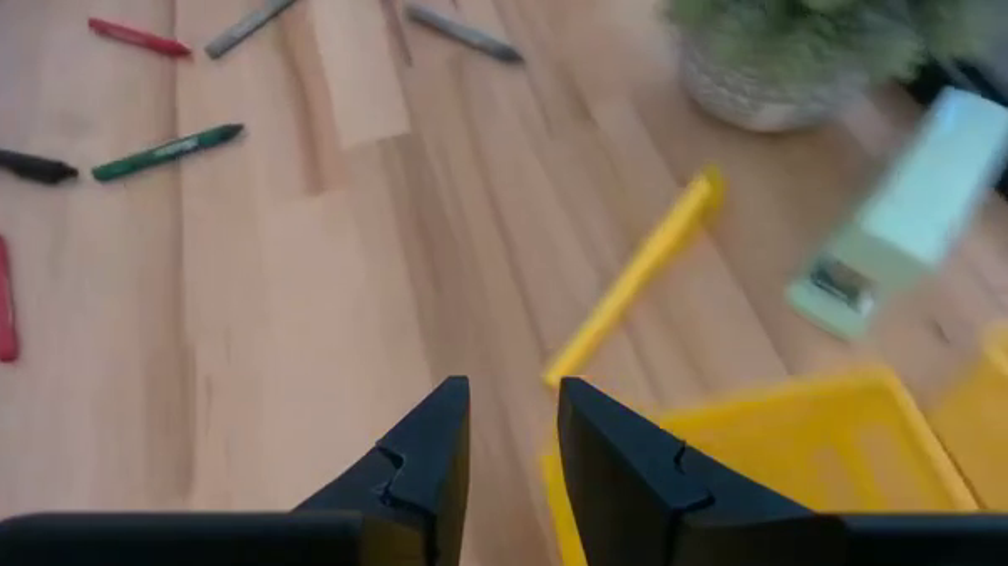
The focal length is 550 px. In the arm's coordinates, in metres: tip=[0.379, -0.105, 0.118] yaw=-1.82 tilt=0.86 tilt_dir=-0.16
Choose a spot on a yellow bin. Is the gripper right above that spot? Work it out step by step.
Yellow bin: at (828, 437)
Spot straight below the gripper: (531, 496)
Error right in the image: about 0.099 m
Error up in the image: about 0.011 m
Image right, in the arm's axes = (cos(yaw), sin(yaw)) = (cos(-1.82), sin(-1.82)) = (-0.247, -0.969)
Image up, in the arm's axes = (-sin(yaw), cos(yaw)) = (0.969, -0.247)
Move = error right * image right + error up * image up = 0.099 * (-0.247, -0.969) + 0.011 * (0.969, -0.247) = (-0.014, -0.099) m
New position = tip + move = (0.379, -0.105) + (-0.014, -0.099) = (0.365, -0.204) m
Length of the move = sqrt((-0.014)^2 + (-0.099)^2) = 0.100 m
Lined up (within 0.02 m)? 0.100 >= 0.02, so no
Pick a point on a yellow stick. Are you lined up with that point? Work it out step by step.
Yellow stick: at (700, 198)
Spot straight below the gripper: (531, 496)
Error right in the image: about 0.086 m
Error up in the image: about 0.129 m
Image right, in the arm's axes = (cos(yaw), sin(yaw)) = (cos(-1.82), sin(-1.82)) = (-0.247, -0.969)
Image up, in the arm's axes = (-sin(yaw), cos(yaw)) = (0.969, -0.247)
Move = error right * image right + error up * image up = 0.086 * (-0.247, -0.969) + 0.129 * (0.969, -0.247) = (0.104, -0.115) m
New position = tip + move = (0.379, -0.105) + (0.104, -0.115) = (0.483, -0.220) m
Length of the move = sqrt(0.104^2 + (-0.115)^2) = 0.155 m
Lined up (within 0.02 m)? 0.155 >= 0.02, so no
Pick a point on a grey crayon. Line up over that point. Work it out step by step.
Grey crayon: at (469, 36)
Spot straight below the gripper: (531, 496)
Error right in the image: about -0.022 m
Error up in the image: about 0.262 m
Image right, in the arm's axes = (cos(yaw), sin(yaw)) = (cos(-1.82), sin(-1.82)) = (-0.247, -0.969)
Image up, in the arm's axes = (-sin(yaw), cos(yaw)) = (0.969, -0.247)
Move = error right * image right + error up * image up = -0.022 * (-0.247, -0.969) + 0.262 * (0.969, -0.247) = (0.259, -0.043) m
New position = tip + move = (0.379, -0.105) + (0.259, -0.043) = (0.638, -0.148) m
Length of the move = sqrt(0.259^2 + (-0.043)^2) = 0.263 m
Lined up already (within 0.02 m)? 0.263 >= 0.02, so no
